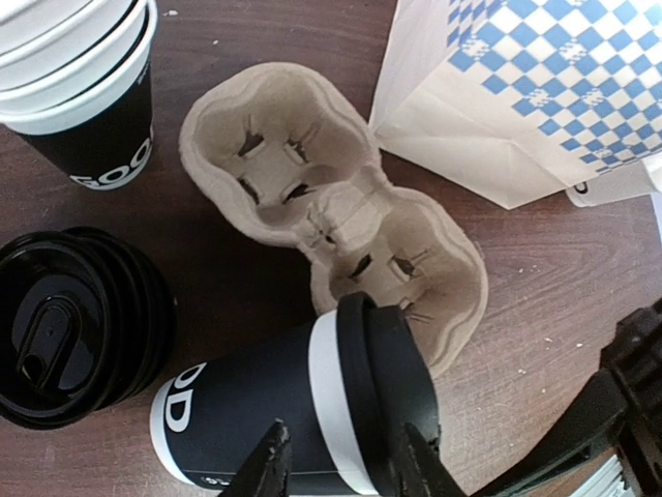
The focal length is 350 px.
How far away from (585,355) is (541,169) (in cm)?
23.2

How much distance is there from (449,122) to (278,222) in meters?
0.126

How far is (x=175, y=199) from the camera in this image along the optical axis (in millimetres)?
202

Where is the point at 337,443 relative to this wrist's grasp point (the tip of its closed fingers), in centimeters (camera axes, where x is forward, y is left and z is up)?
(0.6, 0.2, -0.5)

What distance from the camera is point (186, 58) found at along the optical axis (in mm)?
219

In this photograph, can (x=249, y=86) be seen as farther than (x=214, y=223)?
No

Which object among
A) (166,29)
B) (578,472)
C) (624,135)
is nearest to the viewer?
(624,135)

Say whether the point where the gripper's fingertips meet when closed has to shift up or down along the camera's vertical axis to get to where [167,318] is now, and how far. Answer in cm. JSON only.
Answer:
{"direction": "up", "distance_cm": 2.4}

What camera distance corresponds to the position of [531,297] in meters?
0.289

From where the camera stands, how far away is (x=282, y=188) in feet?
0.747

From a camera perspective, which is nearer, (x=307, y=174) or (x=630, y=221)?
(x=307, y=174)

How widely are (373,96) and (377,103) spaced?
0.58 inches

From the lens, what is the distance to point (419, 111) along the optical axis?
20.6 centimetres

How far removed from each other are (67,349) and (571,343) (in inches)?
16.28

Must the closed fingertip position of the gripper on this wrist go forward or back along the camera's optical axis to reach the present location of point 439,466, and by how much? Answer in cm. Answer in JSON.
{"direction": "back", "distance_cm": 2.5}

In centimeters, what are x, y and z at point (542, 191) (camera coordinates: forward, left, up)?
(24.9, -16.5, 5.5)

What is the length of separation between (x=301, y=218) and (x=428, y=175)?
132mm

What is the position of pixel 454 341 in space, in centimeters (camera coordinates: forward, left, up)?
(20.1, -7.0, -5.0)

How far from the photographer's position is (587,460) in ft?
0.370

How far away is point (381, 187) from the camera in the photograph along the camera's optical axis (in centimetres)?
20.7

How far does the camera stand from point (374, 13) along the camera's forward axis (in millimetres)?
291

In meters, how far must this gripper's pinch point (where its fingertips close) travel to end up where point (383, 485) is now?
0.025

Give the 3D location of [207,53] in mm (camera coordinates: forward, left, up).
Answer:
(225, 103, 159)

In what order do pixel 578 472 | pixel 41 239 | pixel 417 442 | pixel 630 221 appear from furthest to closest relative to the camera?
1. pixel 630 221
2. pixel 578 472
3. pixel 41 239
4. pixel 417 442

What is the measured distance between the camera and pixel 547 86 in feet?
0.488

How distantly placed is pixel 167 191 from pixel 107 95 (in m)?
0.100
